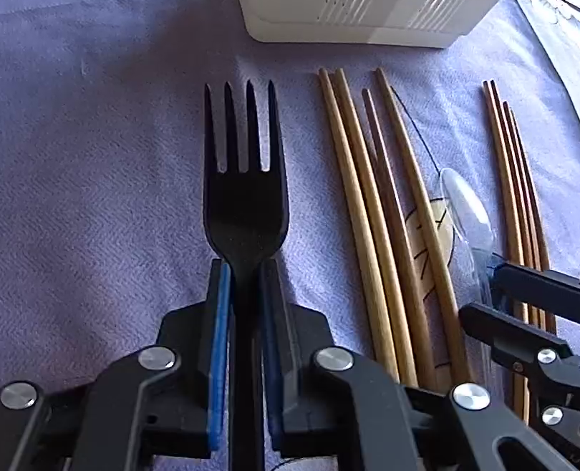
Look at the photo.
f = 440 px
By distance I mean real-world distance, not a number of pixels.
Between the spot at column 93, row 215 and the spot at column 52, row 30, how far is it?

98 mm

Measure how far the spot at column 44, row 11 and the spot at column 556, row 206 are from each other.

307 mm

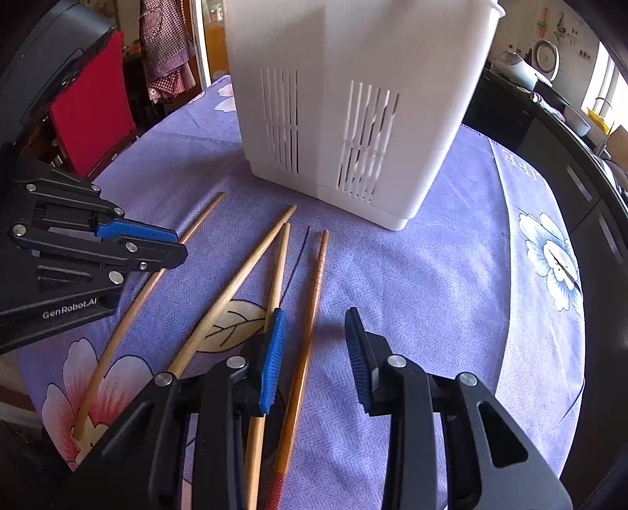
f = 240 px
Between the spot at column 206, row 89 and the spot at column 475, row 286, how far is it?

484 mm

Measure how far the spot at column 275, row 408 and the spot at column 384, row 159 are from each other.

143 mm

